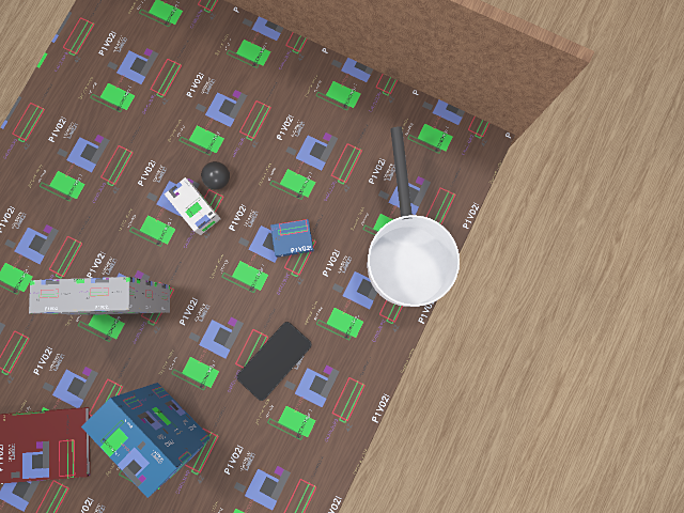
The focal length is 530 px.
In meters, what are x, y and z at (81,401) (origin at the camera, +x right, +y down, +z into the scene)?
(-0.515, 0.287, 1.040)

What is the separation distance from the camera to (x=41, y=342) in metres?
1.055

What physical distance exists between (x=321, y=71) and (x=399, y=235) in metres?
0.392

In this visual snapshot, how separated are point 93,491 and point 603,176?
197.9cm

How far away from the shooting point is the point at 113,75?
1.124 m

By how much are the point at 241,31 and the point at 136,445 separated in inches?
33.38

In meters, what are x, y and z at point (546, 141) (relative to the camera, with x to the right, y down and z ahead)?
(0.807, -0.453, 2.072)

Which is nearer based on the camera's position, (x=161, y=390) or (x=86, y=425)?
(x=86, y=425)

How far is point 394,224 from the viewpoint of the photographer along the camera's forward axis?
1028mm

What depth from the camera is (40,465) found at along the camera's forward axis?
101.1 cm

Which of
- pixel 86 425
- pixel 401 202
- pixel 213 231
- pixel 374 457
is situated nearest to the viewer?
pixel 86 425

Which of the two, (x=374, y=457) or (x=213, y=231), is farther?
(x=374, y=457)

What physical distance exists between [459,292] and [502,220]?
0.329m

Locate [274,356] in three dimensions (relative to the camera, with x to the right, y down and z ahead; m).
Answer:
(-0.134, 0.198, 1.041)

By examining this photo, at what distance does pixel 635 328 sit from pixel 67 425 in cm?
189.9

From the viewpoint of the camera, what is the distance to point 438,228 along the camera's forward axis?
99.9 cm

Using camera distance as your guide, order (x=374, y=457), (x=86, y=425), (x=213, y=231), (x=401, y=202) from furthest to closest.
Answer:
(x=374, y=457) → (x=213, y=231) → (x=401, y=202) → (x=86, y=425)

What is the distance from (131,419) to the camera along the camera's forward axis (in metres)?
0.830

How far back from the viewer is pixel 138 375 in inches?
41.16

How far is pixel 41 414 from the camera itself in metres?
1.023

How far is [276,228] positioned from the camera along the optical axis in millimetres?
1052

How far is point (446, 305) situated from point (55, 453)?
137.9 cm
